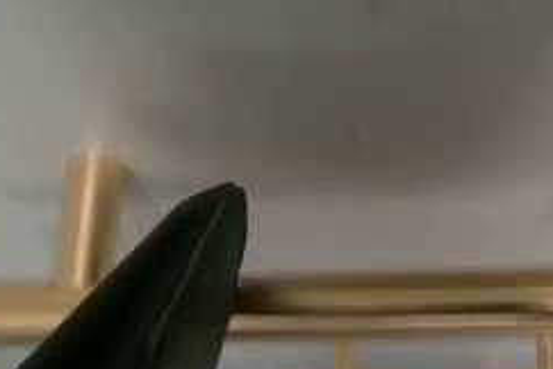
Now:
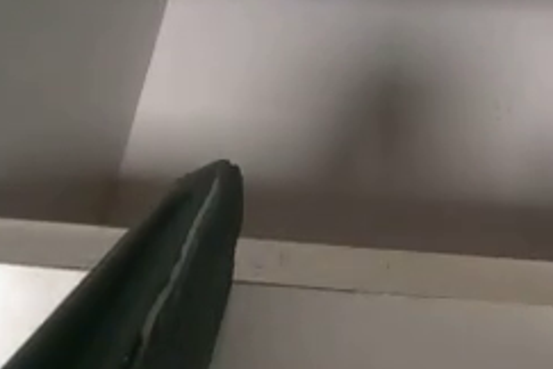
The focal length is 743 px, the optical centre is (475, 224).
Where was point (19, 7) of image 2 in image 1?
out of view
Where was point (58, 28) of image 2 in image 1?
out of view
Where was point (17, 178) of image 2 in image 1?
out of view
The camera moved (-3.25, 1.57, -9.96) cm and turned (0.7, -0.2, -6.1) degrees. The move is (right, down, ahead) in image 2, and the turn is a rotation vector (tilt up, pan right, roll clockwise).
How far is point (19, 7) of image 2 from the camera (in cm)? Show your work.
Match in image 1: out of view, so can't triangulate
Depth ≈ 23.4 cm
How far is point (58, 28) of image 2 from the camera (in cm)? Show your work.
Match in image 1: out of view, so can't triangulate
Depth ≈ 25.4 cm
